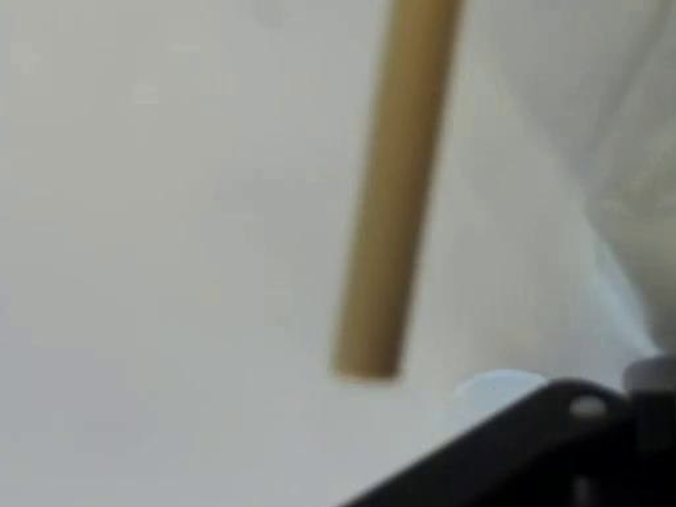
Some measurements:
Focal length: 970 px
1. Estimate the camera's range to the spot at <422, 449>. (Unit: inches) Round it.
That's 7 inches.
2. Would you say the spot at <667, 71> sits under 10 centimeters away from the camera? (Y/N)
N.
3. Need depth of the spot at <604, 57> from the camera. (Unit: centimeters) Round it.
Looks like 15 centimeters.
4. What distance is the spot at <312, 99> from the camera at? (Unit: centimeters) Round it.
16 centimeters.
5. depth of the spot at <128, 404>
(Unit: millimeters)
That's 193 millimeters.
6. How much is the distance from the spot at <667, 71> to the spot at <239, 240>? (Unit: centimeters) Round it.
Around 8 centimeters, point to point.
